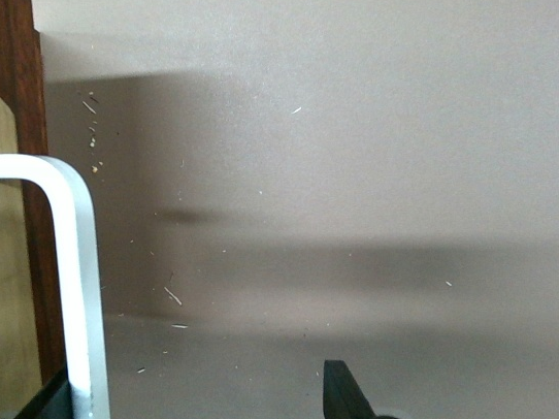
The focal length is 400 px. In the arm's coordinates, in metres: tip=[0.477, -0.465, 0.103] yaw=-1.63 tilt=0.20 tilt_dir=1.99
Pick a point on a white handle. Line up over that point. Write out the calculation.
White handle: pixel (62, 184)
Spot straight below the gripper: (246, 285)
Offset right in the image ~ -0.034 m
Offset up in the image ~ 0.082 m
Image right, in the arm's axes = (cos(yaw), sin(yaw)) = (cos(-1.63), sin(-1.63)) = (-0.059, -0.998)
Image up, in the arm's axes = (-sin(yaw), cos(yaw)) = (0.998, -0.059)
Move = offset right * image right + offset up * image up = -0.034 * (-0.059, -0.998) + 0.082 * (0.998, -0.059) = (0.084, 0.029) m
Target = tip + move = (0.477, -0.465) + (0.084, 0.029) = (0.561, -0.436) m
Length of the move = sqrt(0.084**2 + 0.029**2) = 0.089 m
Lined up already (within 0.02 m)? 0.089 >= 0.02, so no
